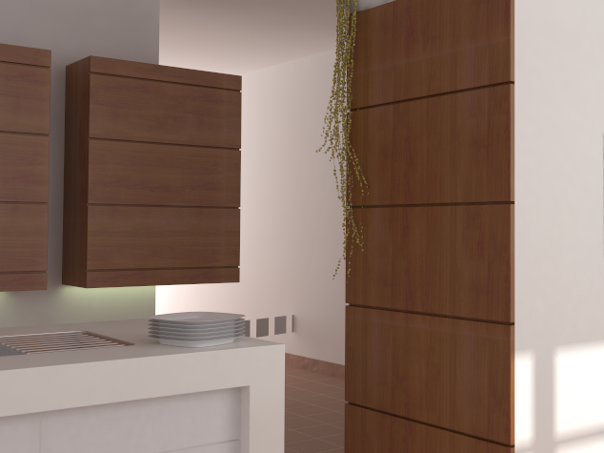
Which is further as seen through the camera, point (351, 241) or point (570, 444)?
point (351, 241)

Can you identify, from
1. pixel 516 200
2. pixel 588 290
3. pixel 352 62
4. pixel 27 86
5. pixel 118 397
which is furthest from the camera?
pixel 27 86

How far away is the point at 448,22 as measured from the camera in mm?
3001

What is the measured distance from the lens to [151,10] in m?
5.02

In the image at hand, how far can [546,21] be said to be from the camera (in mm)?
2860

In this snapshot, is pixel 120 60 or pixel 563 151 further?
pixel 120 60

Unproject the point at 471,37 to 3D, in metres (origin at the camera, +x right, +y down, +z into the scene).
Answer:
(0.59, -0.66, 2.91)

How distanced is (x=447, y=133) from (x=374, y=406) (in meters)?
1.12

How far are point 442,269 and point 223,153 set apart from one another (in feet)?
7.08

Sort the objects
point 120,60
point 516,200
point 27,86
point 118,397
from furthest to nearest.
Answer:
point 120,60, point 27,86, point 516,200, point 118,397

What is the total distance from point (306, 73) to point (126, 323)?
4312 millimetres

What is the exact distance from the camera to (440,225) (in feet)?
9.94

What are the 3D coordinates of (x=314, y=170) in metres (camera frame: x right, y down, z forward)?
(0.10, -0.44, 6.66)

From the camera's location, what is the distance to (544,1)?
9.37 ft

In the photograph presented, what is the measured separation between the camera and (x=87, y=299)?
481 cm

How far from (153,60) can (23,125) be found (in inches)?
41.3

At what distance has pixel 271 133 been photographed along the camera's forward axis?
719 centimetres

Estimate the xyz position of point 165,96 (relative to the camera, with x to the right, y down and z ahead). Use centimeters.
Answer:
(-75, -71, 466)

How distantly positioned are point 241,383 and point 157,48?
3255 millimetres

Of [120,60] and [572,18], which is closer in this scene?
[572,18]

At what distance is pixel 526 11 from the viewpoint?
9.19ft

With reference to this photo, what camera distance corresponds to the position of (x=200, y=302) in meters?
8.21

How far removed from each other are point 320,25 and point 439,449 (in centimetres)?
348
